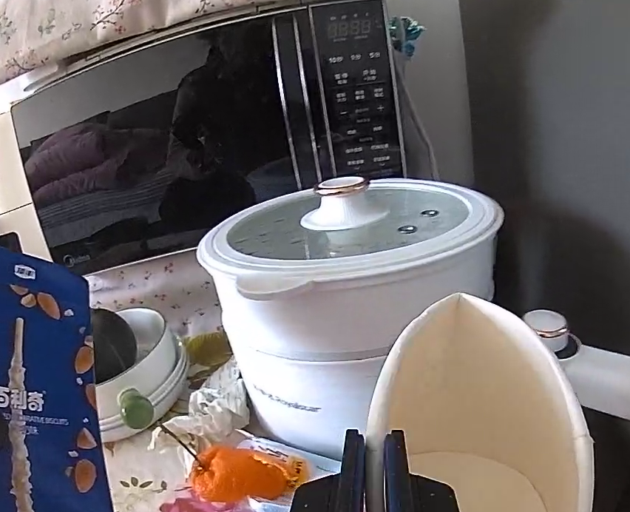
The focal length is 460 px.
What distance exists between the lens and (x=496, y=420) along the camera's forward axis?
14.9cm

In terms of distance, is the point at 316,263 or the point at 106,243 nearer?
the point at 316,263

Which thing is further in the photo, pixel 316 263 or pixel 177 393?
pixel 177 393

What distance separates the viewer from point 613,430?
0.382 meters

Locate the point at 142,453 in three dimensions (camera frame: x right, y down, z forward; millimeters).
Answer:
(-176, 185, 395)

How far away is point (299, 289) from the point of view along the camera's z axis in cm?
25.8

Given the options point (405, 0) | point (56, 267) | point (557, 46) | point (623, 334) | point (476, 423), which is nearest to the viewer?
point (476, 423)

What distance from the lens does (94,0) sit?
15.80 inches

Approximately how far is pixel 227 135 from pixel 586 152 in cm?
37.6

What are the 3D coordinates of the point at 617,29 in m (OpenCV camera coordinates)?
(0.245, -0.209, 0.293)

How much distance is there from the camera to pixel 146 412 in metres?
0.364

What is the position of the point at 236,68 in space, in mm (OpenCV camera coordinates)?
(-87, -201, 454)

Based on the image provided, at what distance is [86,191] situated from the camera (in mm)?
502

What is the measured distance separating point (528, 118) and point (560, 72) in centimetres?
11.2

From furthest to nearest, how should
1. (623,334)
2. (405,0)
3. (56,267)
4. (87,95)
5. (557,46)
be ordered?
(405,0) → (87,95) → (557,46) → (623,334) → (56,267)

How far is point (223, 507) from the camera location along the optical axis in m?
0.320

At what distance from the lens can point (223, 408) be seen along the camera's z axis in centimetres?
36.1

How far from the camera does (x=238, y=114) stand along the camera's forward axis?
1.558ft

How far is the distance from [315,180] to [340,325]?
255 mm

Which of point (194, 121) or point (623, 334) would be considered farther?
point (194, 121)

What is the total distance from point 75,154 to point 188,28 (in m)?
0.193

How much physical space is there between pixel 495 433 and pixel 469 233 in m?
0.160

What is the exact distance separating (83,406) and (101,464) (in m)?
0.031
